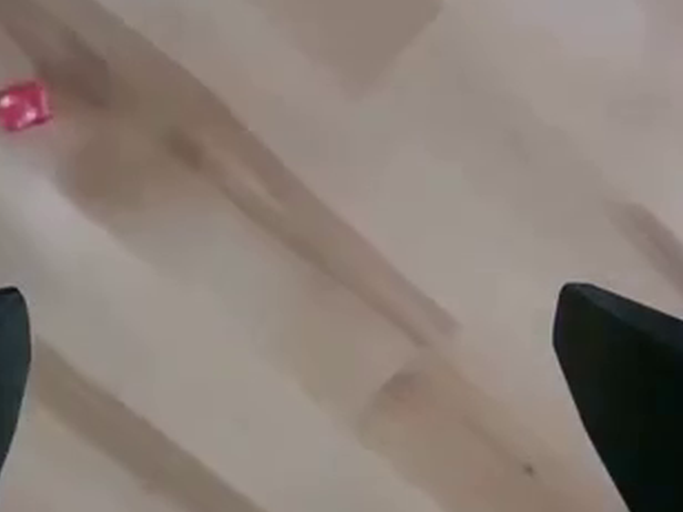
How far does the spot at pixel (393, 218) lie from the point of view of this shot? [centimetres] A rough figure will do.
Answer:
25 cm
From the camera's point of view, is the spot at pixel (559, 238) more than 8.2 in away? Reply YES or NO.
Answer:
YES
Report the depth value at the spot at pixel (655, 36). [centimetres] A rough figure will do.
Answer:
26 cm
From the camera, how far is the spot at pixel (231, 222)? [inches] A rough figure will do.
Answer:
10 in
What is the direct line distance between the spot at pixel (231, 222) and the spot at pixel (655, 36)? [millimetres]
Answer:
157 mm
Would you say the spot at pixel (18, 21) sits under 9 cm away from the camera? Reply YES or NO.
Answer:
NO
